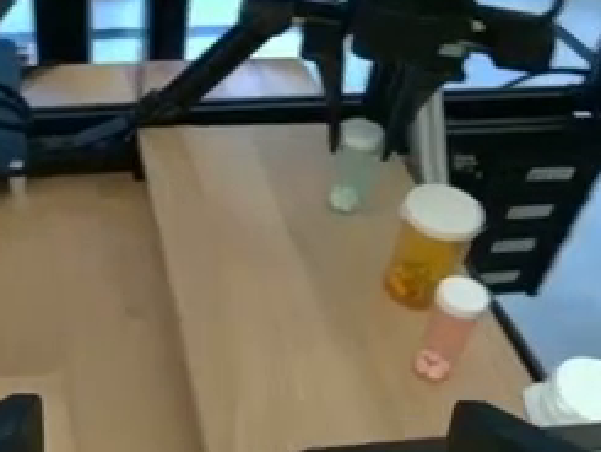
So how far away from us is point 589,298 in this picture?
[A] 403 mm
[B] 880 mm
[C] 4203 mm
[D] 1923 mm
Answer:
D
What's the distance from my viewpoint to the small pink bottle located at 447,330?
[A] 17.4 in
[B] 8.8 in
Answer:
A
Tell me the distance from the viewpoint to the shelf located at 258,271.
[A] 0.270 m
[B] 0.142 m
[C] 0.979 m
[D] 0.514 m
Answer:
D
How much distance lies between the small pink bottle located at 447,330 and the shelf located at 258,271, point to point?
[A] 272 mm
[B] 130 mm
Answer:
B
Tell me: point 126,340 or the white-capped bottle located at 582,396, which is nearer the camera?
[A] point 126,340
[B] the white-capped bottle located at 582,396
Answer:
B
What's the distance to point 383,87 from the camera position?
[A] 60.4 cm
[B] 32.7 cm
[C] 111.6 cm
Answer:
A
